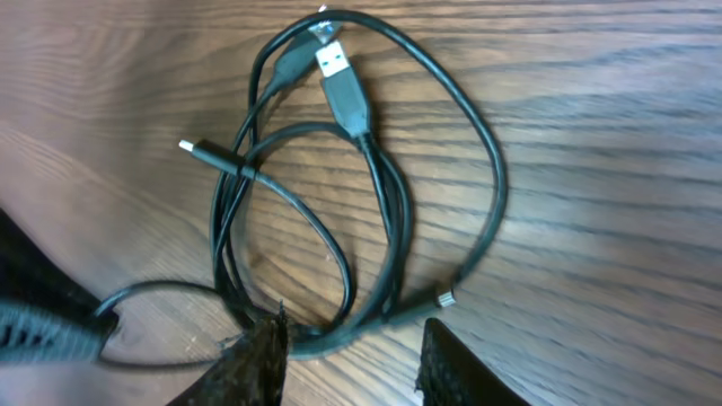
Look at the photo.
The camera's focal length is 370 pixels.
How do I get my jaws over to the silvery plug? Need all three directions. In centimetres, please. left by 1.3 centimeters, then up by 6.2 centimeters, then forward by 10.1 centimeters
